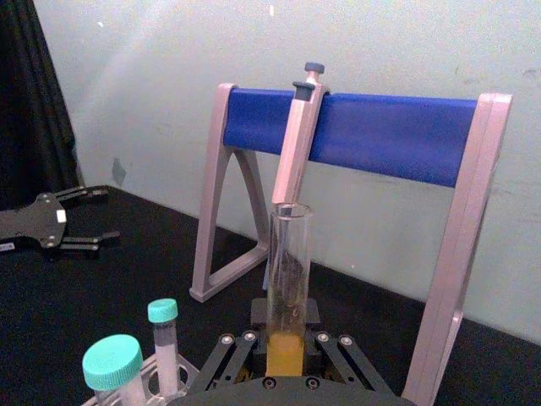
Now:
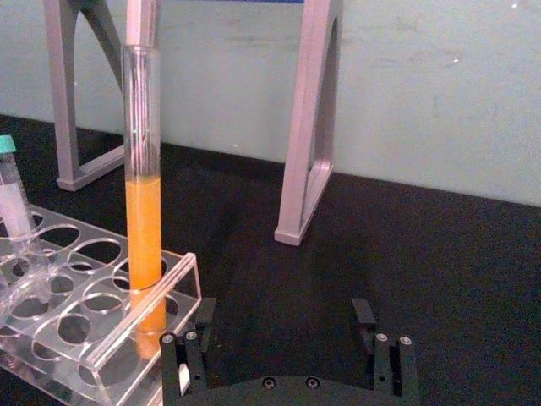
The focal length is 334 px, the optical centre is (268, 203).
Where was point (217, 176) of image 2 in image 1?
[333, 303]
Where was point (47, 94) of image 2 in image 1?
[188, 191]
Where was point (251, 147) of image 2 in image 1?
[368, 271]
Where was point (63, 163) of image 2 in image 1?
[197, 276]
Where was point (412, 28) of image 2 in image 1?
out of view
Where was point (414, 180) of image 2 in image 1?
out of view
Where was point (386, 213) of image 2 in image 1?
[538, 400]
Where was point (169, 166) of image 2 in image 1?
hidden
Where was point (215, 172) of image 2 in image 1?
[330, 297]
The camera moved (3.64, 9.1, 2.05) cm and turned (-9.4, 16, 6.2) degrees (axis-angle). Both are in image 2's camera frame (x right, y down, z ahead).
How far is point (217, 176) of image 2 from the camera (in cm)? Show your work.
Match in image 1: (333, 303)
Lens distortion: small
Corrected for the turn = (333, 303) rotated by (9.4, -16, -6.2) degrees = (245, 242)
Disparity in y = 242 - 176 = 66 px
Pixels from centre = 242 - 203 = 39 px
Depth = (focal length * move down - pixels from centre * move ahead) / disparity = (334 * 9.1 - 39 * 2.05) / 66 = (3039.4 - 79.95) / 66 = 2959.45 / 66 = 44.8 cm
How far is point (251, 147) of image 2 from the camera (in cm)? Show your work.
Match in image 1: (368, 271)
Lens distortion: small
Corrected for the turn = (368, 271) rotated by (9.4, -16, -6.2) degrees = (274, 208)
Disparity in y = 208 - 147 = 61 px
Pixels from centre = 208 - 203 = 5 px
Depth = (focal length * move down - pixels from centre * move ahead) / disparity = (334 * 9.1 - 5 * 2.05) / 61 = (3039.4 - 10.25) / 61 = 3029.15 / 61 = 49.7 cm
